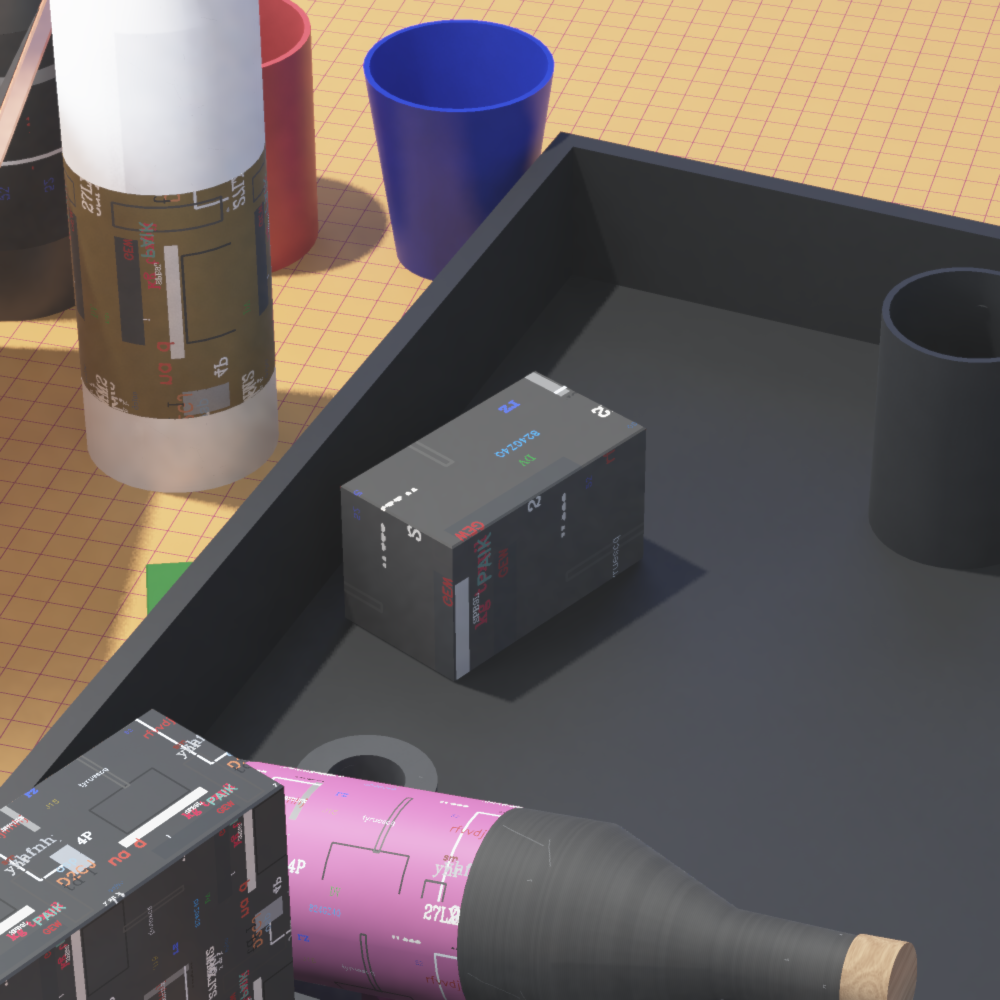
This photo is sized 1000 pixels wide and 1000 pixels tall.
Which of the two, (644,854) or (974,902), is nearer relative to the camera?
(644,854)

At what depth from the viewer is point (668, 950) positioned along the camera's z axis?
126.1cm

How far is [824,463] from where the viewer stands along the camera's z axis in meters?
1.655

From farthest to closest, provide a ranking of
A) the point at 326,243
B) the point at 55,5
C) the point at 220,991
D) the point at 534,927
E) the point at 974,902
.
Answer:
1. the point at 326,243
2. the point at 55,5
3. the point at 974,902
4. the point at 534,927
5. the point at 220,991

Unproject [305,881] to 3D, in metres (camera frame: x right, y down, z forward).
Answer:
(-0.069, 0.136, 1.303)

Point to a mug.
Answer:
(939, 420)

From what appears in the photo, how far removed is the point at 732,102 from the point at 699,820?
23.11 inches

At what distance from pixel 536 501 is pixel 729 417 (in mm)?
195

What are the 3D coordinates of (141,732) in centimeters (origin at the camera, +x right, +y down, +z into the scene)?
(-11.6, 7.5, 117.8)

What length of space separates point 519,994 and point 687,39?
0.835 meters

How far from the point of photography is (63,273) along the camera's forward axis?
5.763 ft

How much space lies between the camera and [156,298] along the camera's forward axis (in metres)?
1.584

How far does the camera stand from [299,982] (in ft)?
4.522

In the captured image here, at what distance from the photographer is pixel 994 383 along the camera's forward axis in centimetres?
153.4

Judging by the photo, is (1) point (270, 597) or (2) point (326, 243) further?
(2) point (326, 243)

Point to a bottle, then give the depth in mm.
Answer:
(534, 909), 1266 mm

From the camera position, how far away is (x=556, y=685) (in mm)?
1524

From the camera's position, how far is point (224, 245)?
5.181 ft

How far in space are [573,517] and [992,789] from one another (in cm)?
21.2
